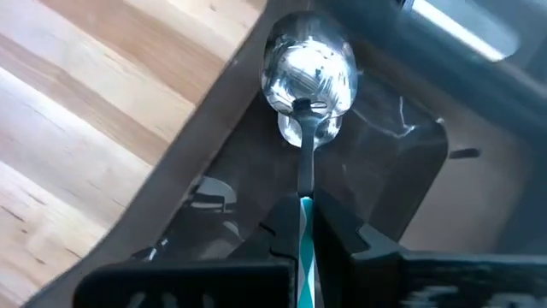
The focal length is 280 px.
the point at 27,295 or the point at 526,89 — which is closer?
the point at 27,295

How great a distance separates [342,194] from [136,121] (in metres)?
0.13

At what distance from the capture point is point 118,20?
0.562 ft

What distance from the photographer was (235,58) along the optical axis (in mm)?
174

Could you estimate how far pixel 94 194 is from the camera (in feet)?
0.53

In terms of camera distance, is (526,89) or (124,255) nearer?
(124,255)

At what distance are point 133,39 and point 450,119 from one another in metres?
0.21

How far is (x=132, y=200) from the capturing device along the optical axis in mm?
162

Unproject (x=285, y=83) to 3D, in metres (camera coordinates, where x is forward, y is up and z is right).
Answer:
(0.115, 0.030, 0.003)

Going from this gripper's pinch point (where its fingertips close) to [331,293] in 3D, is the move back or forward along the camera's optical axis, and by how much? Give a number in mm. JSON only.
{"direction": "back", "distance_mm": 37}

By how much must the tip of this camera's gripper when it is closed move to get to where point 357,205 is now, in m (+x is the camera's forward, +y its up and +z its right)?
(0.059, -0.013, 0.038)

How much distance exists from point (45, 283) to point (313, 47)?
0.19m

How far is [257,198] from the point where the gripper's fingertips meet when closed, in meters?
0.06

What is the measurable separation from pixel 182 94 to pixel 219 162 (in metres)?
0.05

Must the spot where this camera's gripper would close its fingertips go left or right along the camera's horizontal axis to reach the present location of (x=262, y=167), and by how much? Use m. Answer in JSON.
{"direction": "left", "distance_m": 0.020}

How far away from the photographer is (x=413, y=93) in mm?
176

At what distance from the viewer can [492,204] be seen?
0.567 ft

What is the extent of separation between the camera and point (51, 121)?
0.16 metres

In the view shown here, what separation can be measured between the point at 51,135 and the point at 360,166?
0.611 feet

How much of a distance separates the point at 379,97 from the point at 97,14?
0.605ft

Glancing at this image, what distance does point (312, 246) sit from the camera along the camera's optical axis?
0.09 meters

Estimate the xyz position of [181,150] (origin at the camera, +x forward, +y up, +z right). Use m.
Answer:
(0.167, 0.003, -0.058)

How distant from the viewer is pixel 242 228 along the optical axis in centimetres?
16.5

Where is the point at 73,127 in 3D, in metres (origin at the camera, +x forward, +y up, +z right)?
(0.164, 0.016, -0.123)
